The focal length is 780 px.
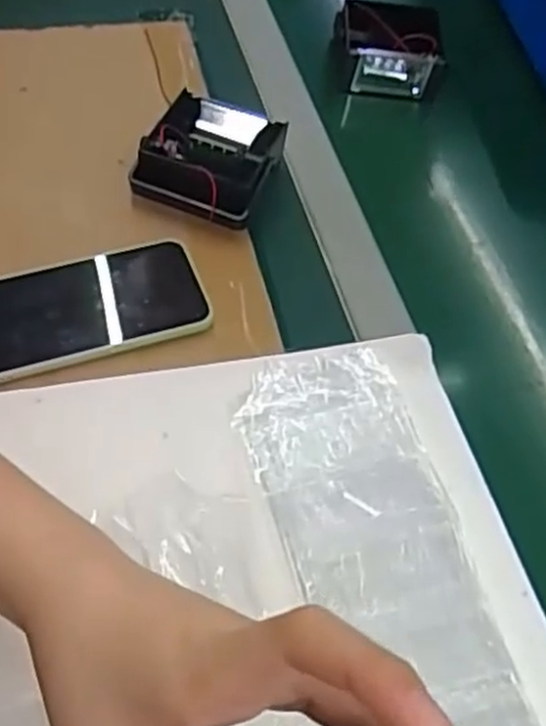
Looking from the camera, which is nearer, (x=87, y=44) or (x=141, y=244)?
(x=141, y=244)

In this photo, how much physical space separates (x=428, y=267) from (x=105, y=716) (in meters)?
0.63

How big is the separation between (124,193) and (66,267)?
94 millimetres

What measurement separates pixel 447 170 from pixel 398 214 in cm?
6.0

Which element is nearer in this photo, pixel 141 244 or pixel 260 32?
pixel 141 244

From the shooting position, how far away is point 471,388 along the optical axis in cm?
82.9

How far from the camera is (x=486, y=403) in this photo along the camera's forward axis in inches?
32.41

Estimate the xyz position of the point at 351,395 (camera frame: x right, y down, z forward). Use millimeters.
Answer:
(46, 19, 481)

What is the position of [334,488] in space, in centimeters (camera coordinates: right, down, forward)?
(3.2, 6.8, 43.8)

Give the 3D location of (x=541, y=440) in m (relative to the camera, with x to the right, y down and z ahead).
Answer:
(0.255, 0.073, 0.786)

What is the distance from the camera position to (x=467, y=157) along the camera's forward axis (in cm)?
73.7

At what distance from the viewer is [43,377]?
463mm

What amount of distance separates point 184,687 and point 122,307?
30.6 cm

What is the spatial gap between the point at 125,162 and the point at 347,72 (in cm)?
23.2

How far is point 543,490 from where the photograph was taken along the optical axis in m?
0.79

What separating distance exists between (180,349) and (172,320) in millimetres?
19

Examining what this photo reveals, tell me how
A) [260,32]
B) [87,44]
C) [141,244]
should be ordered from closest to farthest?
1. [141,244]
2. [87,44]
3. [260,32]

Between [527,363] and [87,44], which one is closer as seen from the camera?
[87,44]

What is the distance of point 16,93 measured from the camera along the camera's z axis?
0.62m

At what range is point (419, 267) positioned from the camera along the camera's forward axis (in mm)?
799

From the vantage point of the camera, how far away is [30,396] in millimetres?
459

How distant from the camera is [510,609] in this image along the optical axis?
0.43 m

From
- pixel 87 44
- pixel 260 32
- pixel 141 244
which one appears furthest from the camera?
pixel 260 32
